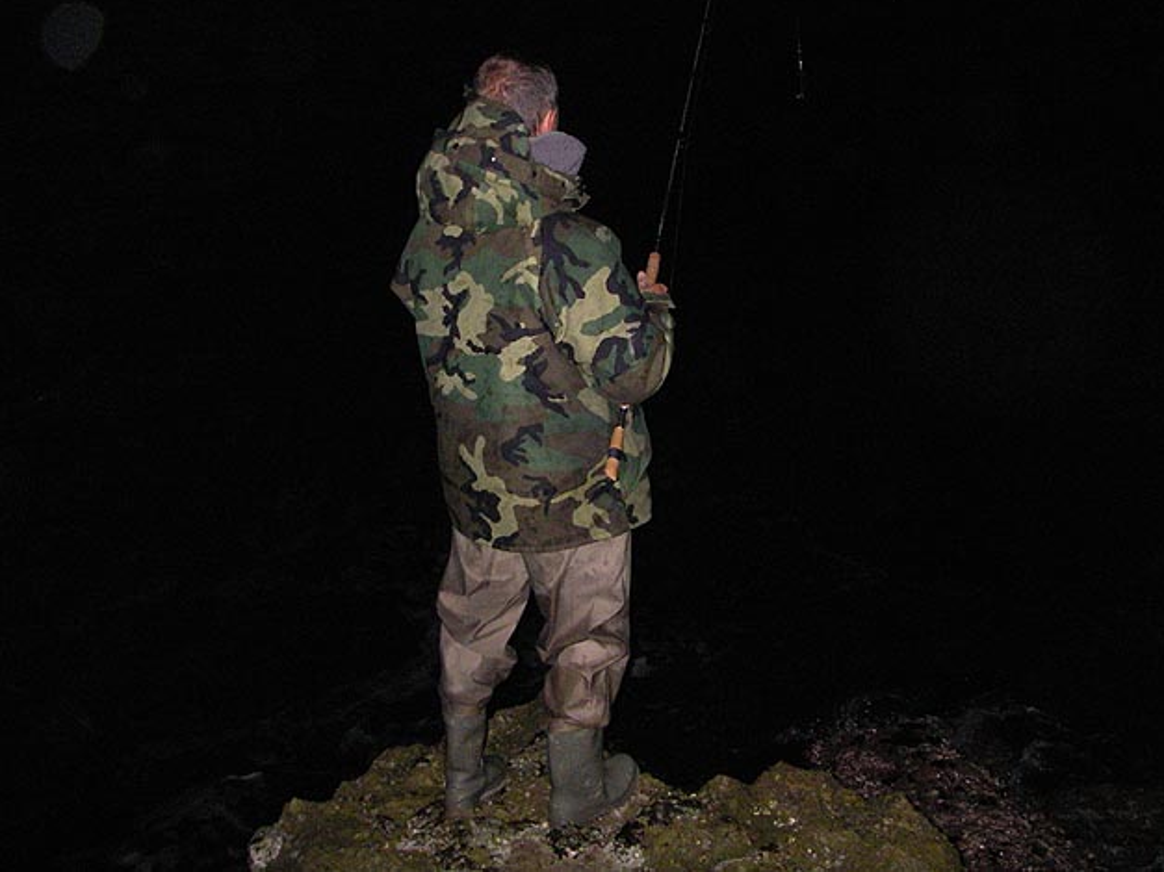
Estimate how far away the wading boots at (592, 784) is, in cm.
343.2
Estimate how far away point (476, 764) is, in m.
3.429
